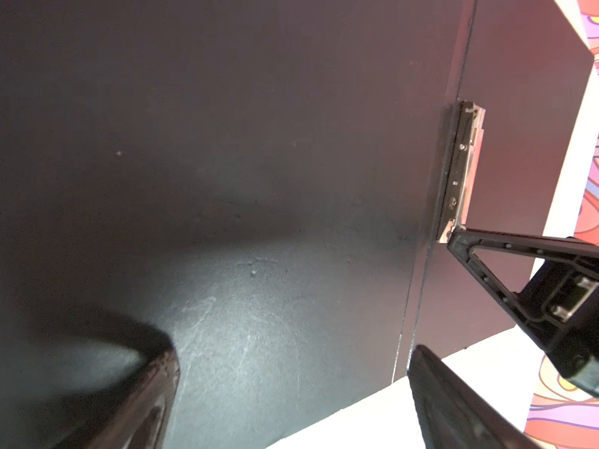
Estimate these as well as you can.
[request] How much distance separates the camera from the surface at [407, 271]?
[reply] 18 cm
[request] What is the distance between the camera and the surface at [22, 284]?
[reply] 7 cm
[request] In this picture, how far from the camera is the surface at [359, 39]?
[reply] 12 cm
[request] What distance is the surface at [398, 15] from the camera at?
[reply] 13 cm
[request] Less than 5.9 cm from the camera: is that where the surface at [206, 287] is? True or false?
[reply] false
